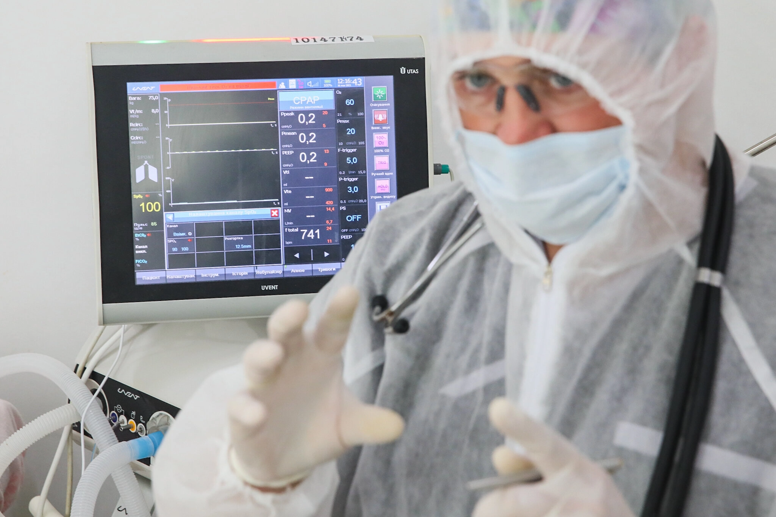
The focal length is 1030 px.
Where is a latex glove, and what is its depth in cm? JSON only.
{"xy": [301, 398], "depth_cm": 87.6}
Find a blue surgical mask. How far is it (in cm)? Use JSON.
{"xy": [550, 180], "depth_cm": 87.9}
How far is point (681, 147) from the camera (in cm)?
88.7
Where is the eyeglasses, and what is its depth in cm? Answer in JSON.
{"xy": [526, 83], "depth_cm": 87.2}
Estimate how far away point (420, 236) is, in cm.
103.5
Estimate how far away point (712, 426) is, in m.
0.860
